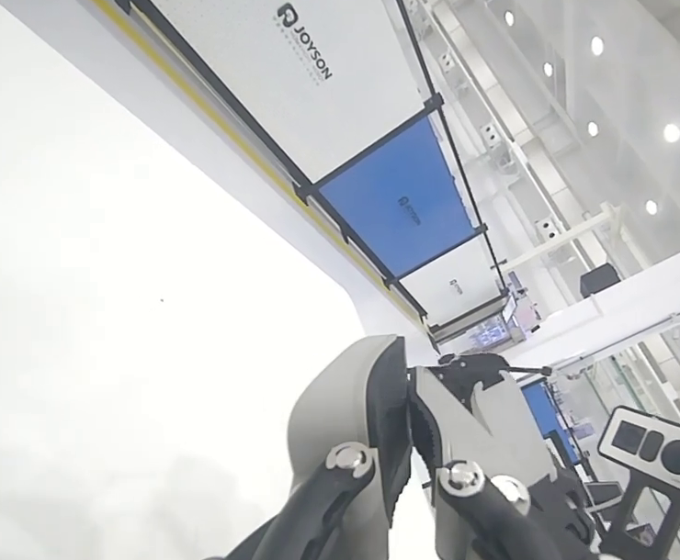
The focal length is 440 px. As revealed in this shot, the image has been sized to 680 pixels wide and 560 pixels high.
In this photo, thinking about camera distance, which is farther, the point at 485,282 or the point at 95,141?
the point at 485,282

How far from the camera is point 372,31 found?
213.3 cm

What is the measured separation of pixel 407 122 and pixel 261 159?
84.0 centimetres

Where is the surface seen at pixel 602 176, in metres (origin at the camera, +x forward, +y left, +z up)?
(5.403, -3.479, 1.384)

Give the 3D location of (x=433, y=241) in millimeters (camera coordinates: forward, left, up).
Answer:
(3328, -746, 294)

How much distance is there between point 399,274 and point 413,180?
3.139 ft

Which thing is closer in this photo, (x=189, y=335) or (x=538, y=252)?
(x=189, y=335)

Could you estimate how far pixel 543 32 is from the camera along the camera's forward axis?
5.491 metres

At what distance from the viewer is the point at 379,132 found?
2544 millimetres

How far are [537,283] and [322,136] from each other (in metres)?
4.023

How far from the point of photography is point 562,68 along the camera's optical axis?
558.7cm

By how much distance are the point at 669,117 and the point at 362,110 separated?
366.7cm

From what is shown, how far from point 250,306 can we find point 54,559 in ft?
0.952

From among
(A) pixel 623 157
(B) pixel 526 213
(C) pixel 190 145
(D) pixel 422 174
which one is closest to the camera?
(C) pixel 190 145

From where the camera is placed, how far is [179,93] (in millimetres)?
2081

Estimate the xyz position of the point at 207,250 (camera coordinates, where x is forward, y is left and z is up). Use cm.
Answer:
(44.1, 12.6, 2.5)

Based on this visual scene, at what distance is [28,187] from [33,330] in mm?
105

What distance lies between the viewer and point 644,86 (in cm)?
429.4

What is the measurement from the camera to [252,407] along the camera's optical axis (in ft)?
1.200

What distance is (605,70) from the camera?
4.780 metres

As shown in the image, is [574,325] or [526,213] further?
[526,213]

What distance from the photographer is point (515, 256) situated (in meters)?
5.514

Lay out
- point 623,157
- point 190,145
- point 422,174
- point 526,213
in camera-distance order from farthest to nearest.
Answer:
point 526,213, point 623,157, point 422,174, point 190,145
